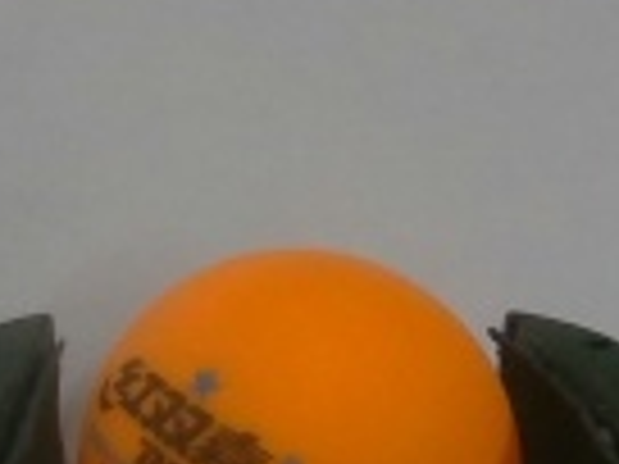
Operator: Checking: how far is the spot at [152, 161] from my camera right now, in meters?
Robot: 0.136 m.
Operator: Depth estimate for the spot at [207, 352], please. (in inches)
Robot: 2.8 in.
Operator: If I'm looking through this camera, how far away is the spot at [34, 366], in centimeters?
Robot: 8.2 cm.
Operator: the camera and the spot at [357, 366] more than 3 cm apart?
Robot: Yes.
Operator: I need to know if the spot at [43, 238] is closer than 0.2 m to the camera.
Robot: Yes.
